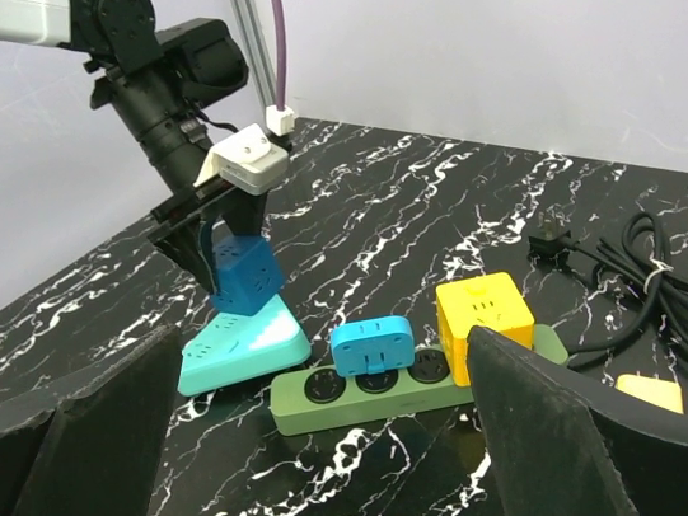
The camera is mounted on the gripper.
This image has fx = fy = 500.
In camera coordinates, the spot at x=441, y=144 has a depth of 79.4 cm.
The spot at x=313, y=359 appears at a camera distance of 48.6 cm.
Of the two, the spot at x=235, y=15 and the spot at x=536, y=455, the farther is the spot at x=235, y=15.
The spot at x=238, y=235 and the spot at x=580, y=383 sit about 45.2 cm from each other.
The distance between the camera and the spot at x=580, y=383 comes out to 9.9 cm.
